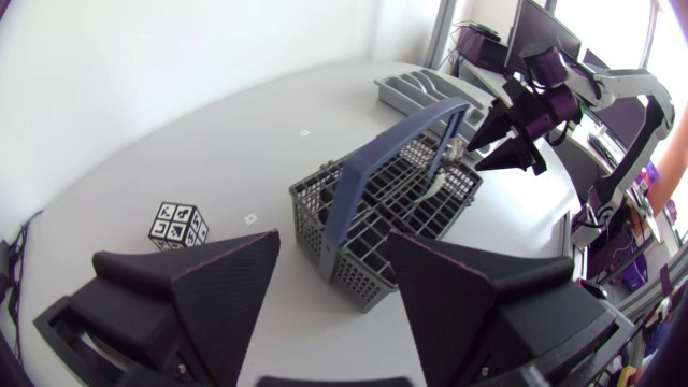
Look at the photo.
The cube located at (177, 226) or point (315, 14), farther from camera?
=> Depth comparison of the cube located at (177, 226) and point (315, 14): the farther is point (315, 14).
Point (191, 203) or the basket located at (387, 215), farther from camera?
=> Depth comparison of point (191, 203) and the basket located at (387, 215): the farther is point (191, 203).
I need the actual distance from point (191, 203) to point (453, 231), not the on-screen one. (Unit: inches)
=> The segment joining point (191, 203) and point (453, 231) has a length of 17.5 in.
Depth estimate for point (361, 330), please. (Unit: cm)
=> Point (361, 330) lies at roughly 25.6 cm from the camera.
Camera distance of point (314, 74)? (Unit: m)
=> The z-distance from the camera to point (314, 74) is 0.743 m.
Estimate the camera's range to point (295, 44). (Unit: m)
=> In camera coordinates, point (295, 44) has a depth of 0.678 m.
